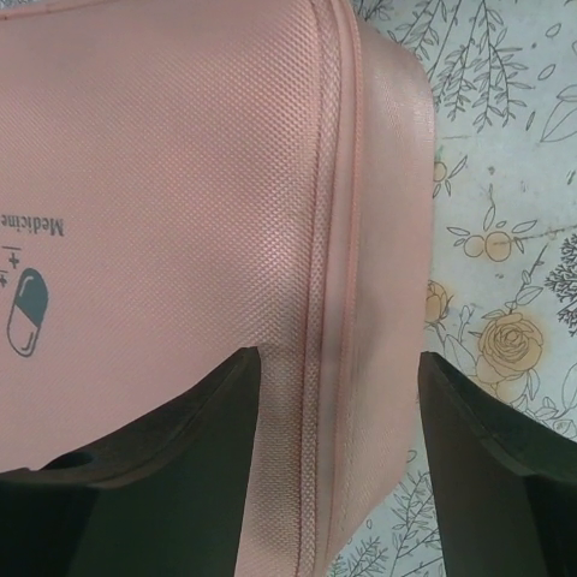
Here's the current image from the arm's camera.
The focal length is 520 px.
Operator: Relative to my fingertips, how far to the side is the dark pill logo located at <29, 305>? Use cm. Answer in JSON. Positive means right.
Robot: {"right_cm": -11.9}
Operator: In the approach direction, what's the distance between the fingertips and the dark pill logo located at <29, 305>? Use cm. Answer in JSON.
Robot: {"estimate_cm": 3.9}
